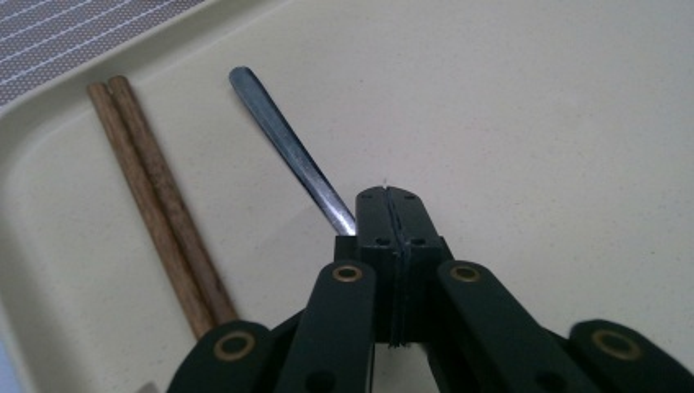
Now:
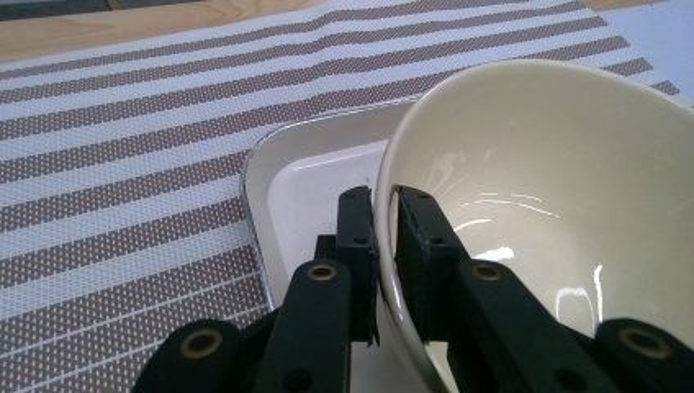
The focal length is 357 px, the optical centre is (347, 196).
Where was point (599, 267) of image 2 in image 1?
out of view
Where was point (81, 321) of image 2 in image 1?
out of view
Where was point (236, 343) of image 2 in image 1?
on the gripper
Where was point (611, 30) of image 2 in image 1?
out of view
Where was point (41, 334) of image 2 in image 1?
out of view
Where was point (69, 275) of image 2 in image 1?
out of view
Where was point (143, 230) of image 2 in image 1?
out of view
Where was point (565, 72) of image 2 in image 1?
out of view
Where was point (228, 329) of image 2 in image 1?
on the gripper
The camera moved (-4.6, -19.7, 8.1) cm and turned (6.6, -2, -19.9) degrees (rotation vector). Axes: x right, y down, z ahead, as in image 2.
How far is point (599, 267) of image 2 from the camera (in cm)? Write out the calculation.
In image 1: out of view, so can't triangulate
Depth by eye ≈ 12.9 cm
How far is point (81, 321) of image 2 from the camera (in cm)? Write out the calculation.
In image 1: out of view, so can't triangulate
Depth by eye ≈ 12.0 cm
